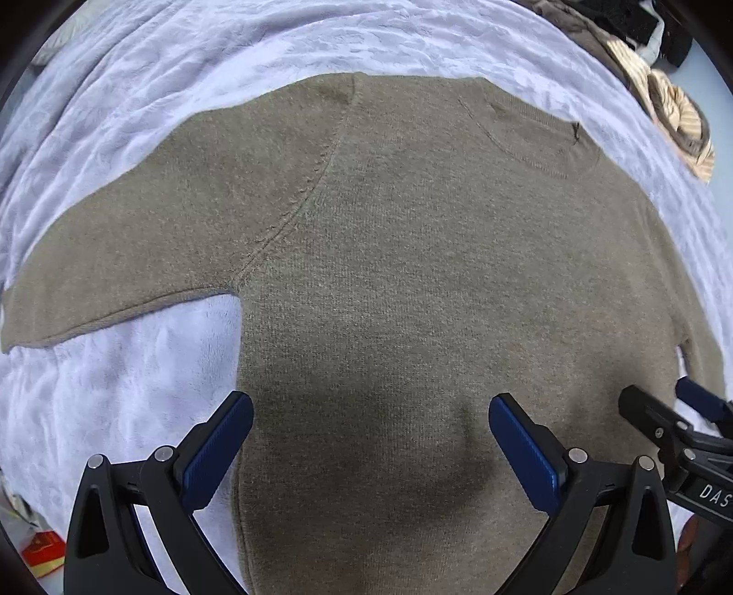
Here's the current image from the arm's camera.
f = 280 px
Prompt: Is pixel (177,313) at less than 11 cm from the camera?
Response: no

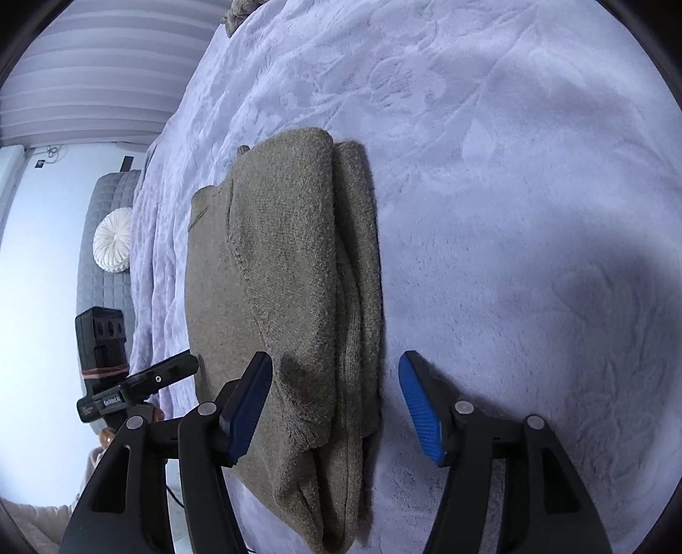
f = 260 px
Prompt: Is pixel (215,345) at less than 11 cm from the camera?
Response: no

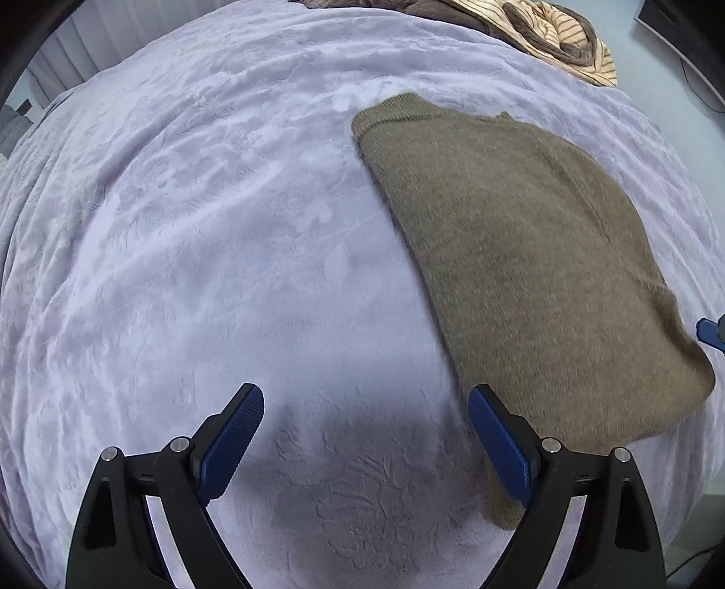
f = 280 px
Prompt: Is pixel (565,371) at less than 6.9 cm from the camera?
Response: no

